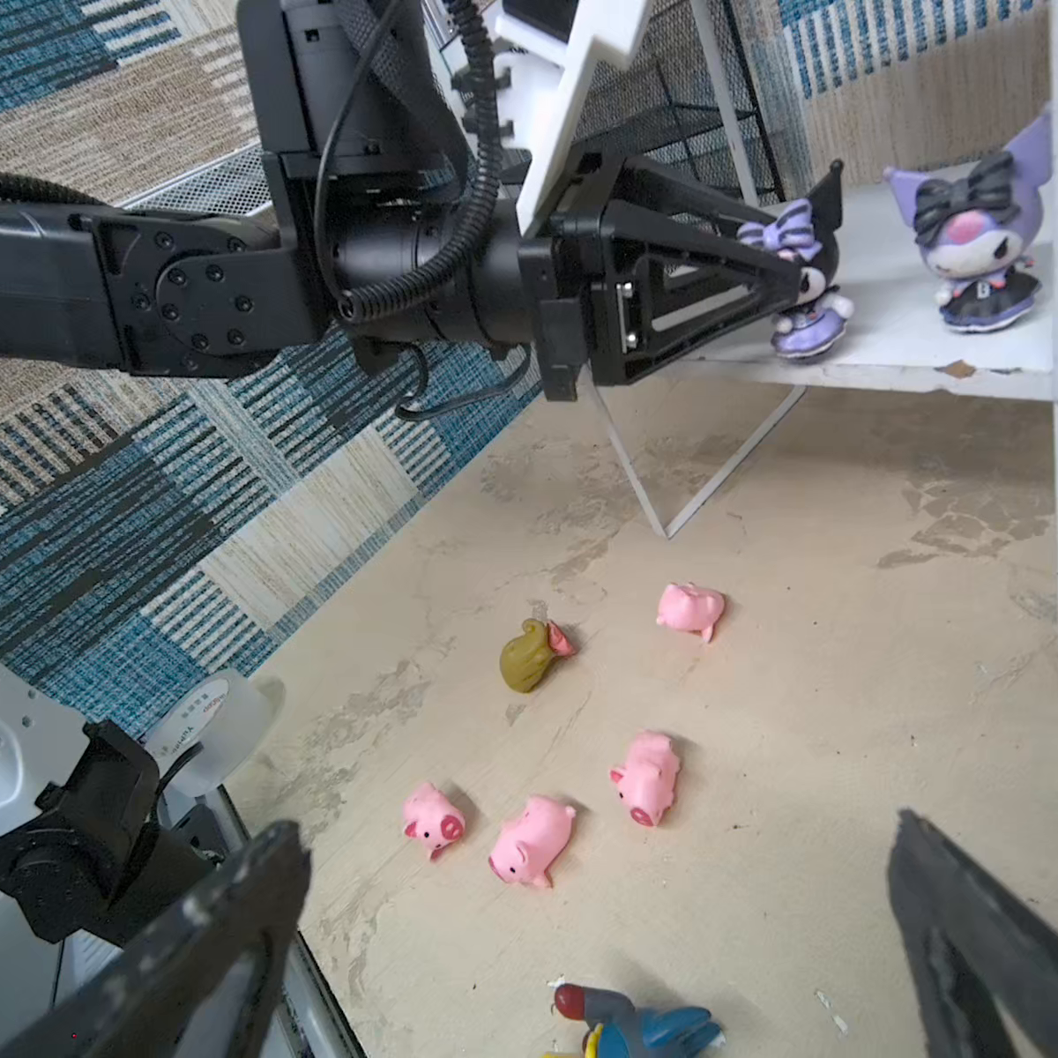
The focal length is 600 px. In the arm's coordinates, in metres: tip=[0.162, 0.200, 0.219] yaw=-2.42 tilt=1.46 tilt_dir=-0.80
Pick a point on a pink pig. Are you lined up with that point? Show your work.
Pink pig: pixel (533, 839)
Where the gripper would land, going straight down: below the image
Offset right in the image: about -0.119 m
Offset up in the image: about 0.127 m
Image right, in the arm's axes = (cos(yaw), sin(yaw)) = (cos(-2.42), sin(-2.42)) = (-0.751, -0.661)
Image up, in the arm's axes = (-sin(yaw), cos(yaw)) = (0.661, -0.751)
Move = offset right * image right + offset up * image up = -0.119 * (-0.751, -0.661) + 0.127 * (0.661, -0.751) = (0.173, -0.017) m
Target = tip + move = (0.162, 0.200) + (0.173, -0.017) = (0.335, 0.183) m
Length of the move = sqrt(0.173^2 + (-0.017)^2) = 0.174 m
Lined up (within 0.02 m)? 0.174 >= 0.02, so no
